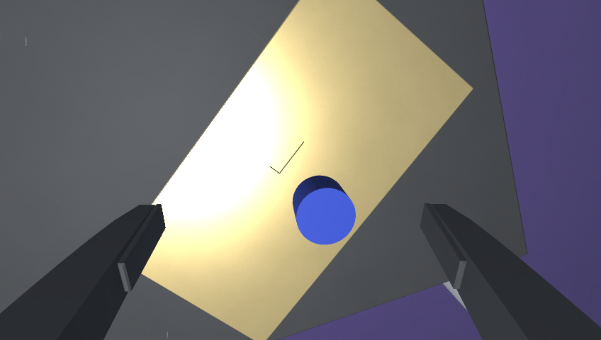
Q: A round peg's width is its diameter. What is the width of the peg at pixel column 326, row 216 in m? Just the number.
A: 0.03
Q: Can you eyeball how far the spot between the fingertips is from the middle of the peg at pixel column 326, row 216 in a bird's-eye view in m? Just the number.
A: 0.03
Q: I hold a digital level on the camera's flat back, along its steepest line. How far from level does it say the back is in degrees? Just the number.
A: 14
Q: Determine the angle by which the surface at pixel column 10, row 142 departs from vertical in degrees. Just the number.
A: 90
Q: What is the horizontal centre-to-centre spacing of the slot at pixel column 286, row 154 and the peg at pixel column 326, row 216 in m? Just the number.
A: 0.03
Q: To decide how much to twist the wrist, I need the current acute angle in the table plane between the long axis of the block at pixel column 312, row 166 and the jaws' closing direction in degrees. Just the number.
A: 52
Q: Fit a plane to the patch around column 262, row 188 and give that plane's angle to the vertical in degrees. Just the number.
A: 90
